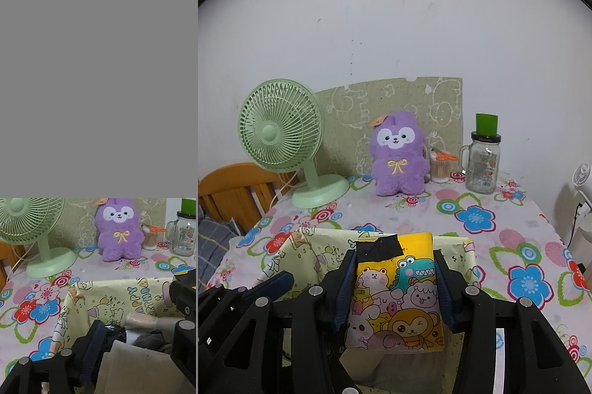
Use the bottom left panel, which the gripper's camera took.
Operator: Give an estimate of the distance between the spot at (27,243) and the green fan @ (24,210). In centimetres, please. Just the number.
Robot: 9.2
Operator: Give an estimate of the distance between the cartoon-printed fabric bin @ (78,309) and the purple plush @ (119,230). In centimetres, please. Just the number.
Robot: 29.4
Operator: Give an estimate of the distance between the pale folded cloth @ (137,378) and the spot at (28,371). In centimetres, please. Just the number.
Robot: 9.1
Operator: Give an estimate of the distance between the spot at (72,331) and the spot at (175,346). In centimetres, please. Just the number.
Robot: 11.7
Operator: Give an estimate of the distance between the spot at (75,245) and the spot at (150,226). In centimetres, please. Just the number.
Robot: 28.0
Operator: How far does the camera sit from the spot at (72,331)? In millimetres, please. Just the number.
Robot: 157
